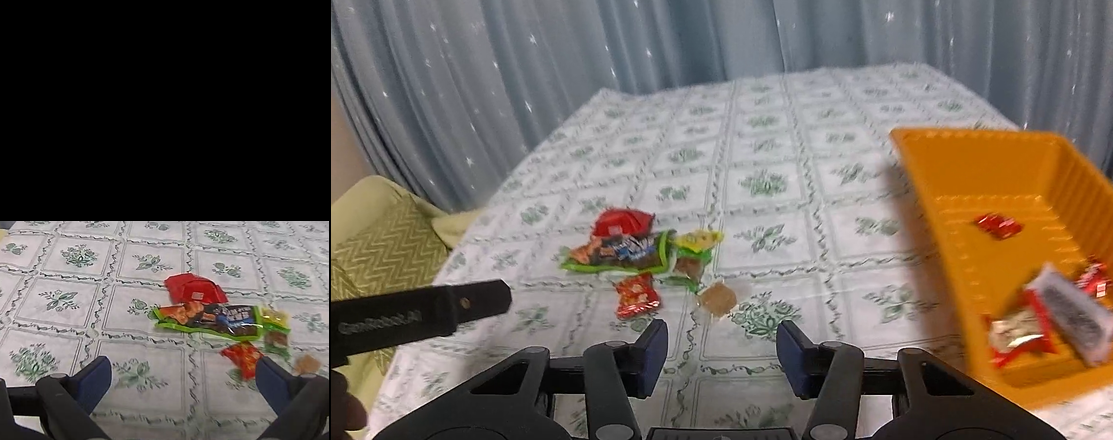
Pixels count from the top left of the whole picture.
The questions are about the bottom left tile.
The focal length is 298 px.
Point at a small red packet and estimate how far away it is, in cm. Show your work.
Pixel: (244, 356)
Edges: (235, 366), (257, 348)
Size in pixels = √((257 - 235)² + (366 - 348)²) = 28 px
Actual size ≈ 2.8 cm
Distance = focal length · actual size / size in pixels = 298 · 2.8 / 28 = 29.8 cm
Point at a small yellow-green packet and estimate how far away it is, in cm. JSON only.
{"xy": [276, 325], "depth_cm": 31.2}
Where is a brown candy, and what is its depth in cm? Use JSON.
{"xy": [307, 365], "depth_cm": 28.3}
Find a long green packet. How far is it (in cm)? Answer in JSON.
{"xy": [210, 318], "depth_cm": 29.8}
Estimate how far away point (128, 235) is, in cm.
42.6
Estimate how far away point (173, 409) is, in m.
0.233
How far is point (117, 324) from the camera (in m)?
0.298
